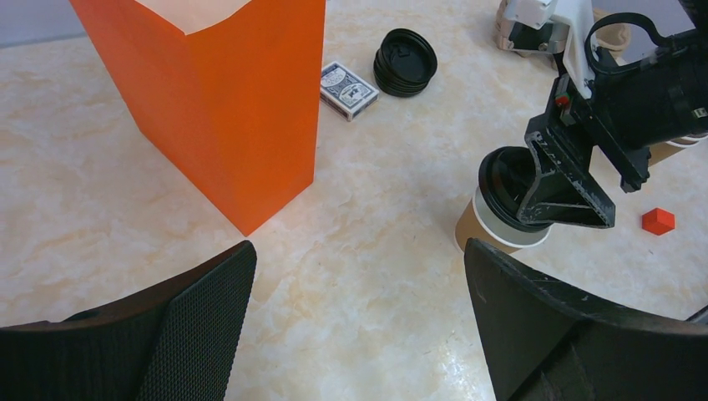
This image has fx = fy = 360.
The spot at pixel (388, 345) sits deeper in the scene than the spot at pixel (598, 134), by 148 mm.
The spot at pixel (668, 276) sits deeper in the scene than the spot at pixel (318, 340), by 100 mm.
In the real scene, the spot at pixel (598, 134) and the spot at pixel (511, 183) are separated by 103 mm, point to point.
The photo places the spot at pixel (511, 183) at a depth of 334 mm.
